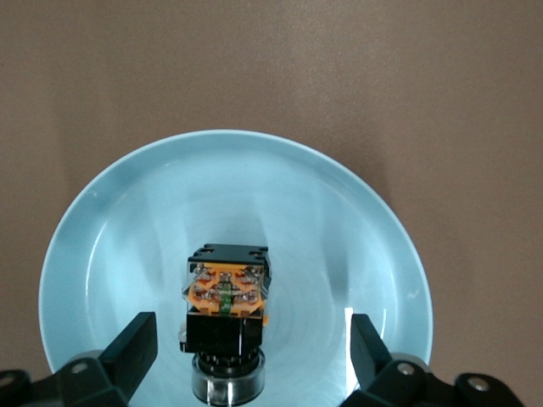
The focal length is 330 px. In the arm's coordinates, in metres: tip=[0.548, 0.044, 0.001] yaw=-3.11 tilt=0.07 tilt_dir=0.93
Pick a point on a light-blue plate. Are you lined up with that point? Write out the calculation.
Light-blue plate: at (187, 191)
Spot straight below the gripper: (253, 331)
Offset right in the image ≈ -0.031 m
Offset up in the image ≈ 0.071 m
Image right, in the arm's axes = (cos(yaw), sin(yaw)) = (cos(-3.11), sin(-3.11)) = (-1.000, -0.032)
Image up, in the arm's axes = (-sin(yaw), cos(yaw)) = (0.032, -1.000)
Move = offset right · image right + offset up · image up = -0.031 · (-1.000, -0.032) + 0.071 · (0.032, -1.000) = (0.033, -0.070) m
Target = tip + move = (0.548, 0.044) + (0.033, -0.070) = (0.581, -0.026) m
Length of the move = √(0.033² + (-0.070)²) = 0.077 m
Lined up (within 0.02 m)? 0.077 ≥ 0.02, so no
